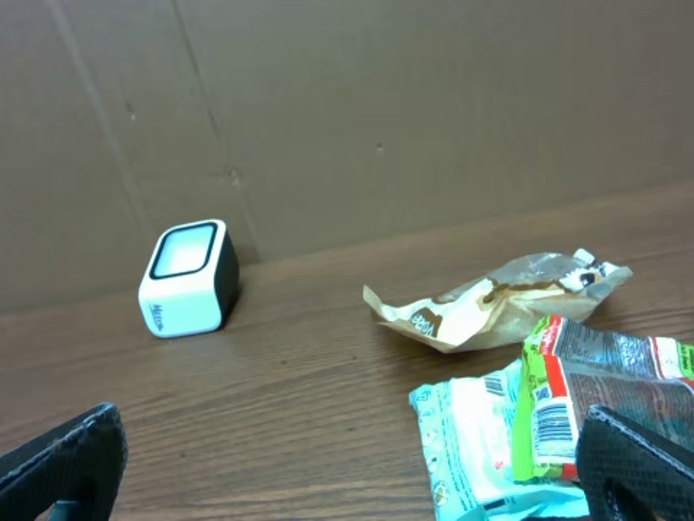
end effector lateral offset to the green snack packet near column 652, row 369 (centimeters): right by 20
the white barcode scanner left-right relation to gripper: left
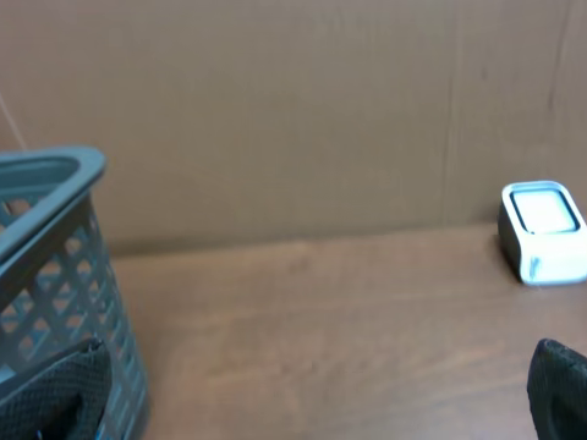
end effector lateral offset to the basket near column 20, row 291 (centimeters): left by 17
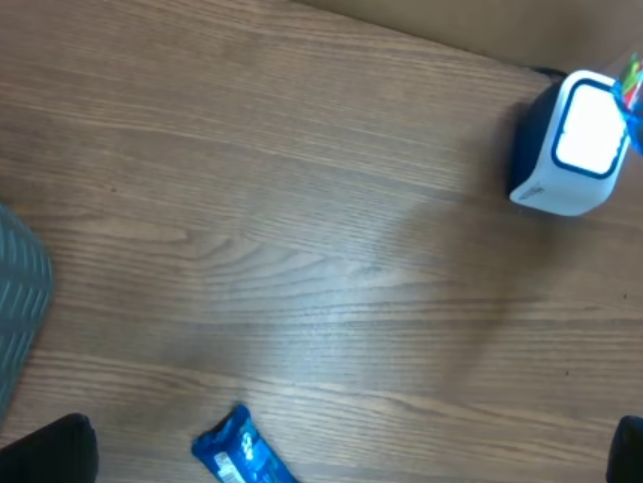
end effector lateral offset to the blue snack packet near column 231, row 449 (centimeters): left by 10
